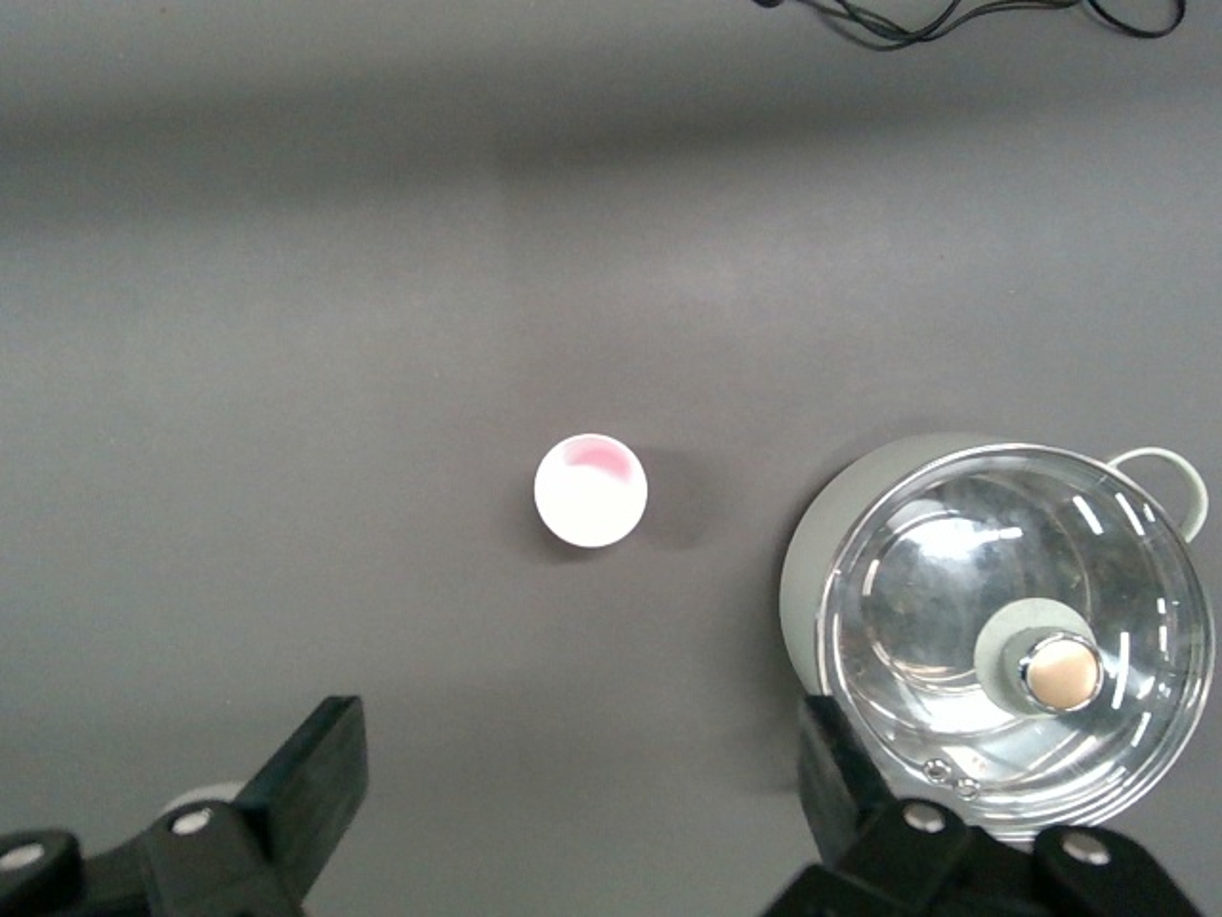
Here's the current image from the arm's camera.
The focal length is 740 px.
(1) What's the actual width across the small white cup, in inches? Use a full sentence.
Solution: To grasp the small white cup, the gripper must open about 3 inches.
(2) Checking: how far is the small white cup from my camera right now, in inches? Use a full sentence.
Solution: The small white cup appears at a camera distance of 21 inches.
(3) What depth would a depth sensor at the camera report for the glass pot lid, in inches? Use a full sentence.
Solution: The glass pot lid sits 16 inches from the camera.
